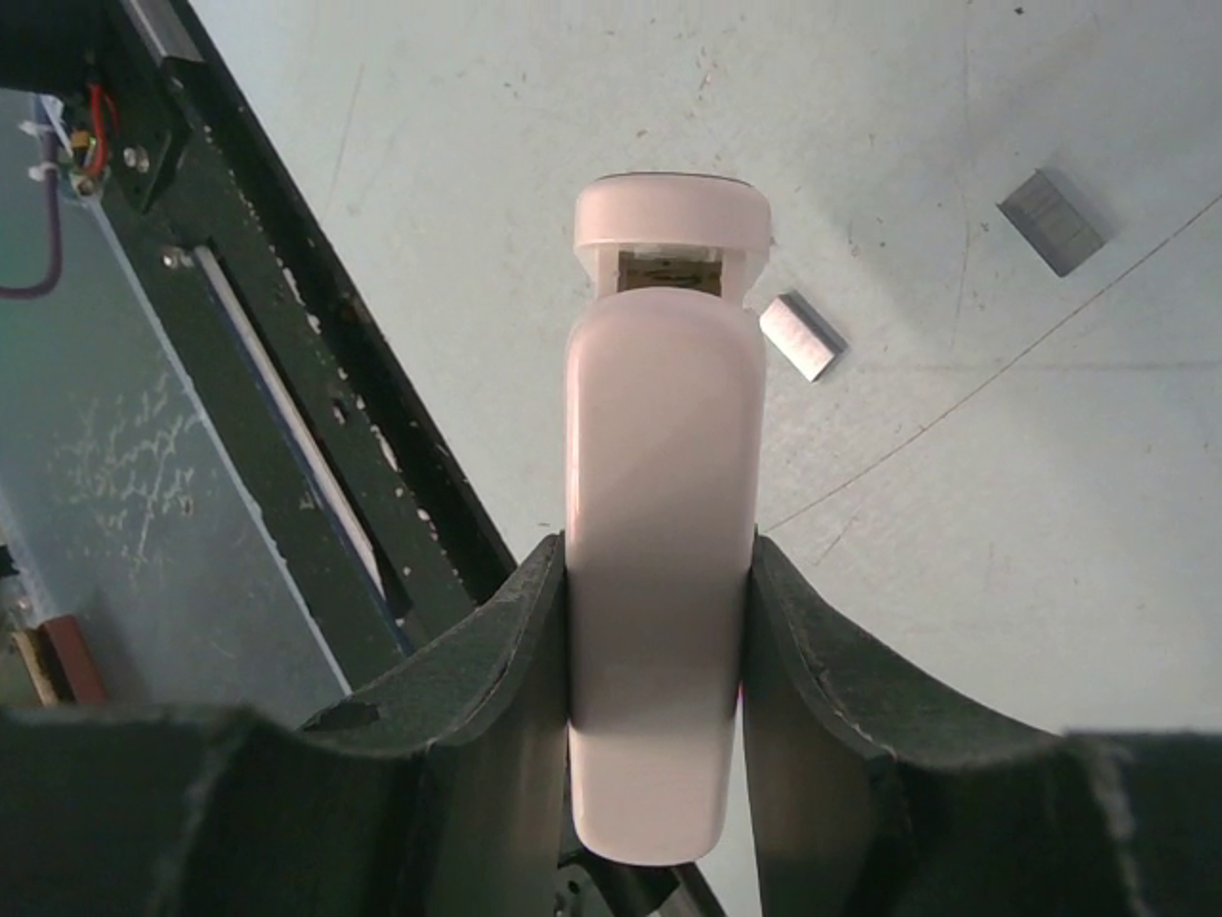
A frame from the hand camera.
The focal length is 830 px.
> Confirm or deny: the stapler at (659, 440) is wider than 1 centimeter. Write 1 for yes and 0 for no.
1
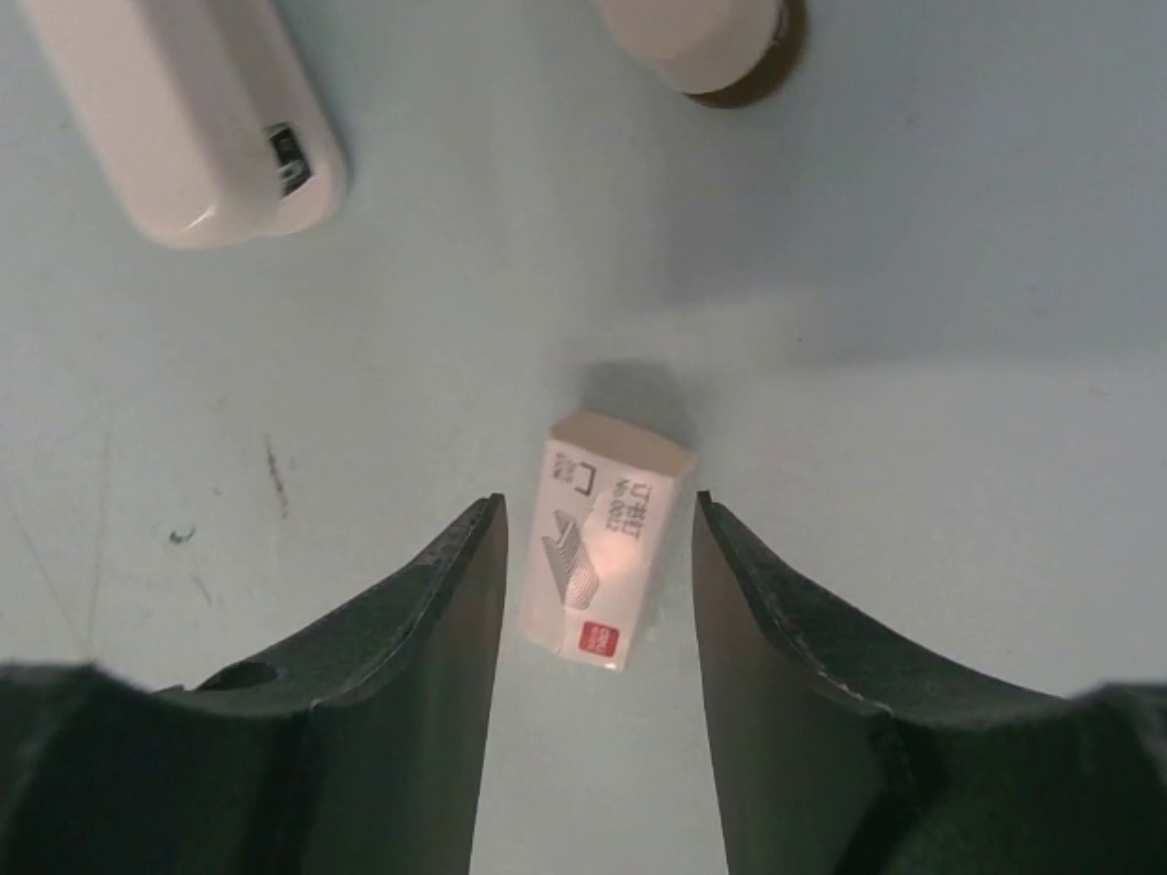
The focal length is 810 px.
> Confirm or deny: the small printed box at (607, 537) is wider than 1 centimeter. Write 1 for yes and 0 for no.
1
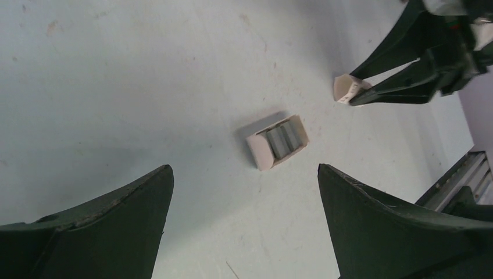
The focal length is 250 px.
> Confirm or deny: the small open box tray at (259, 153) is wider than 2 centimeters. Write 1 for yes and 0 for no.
1
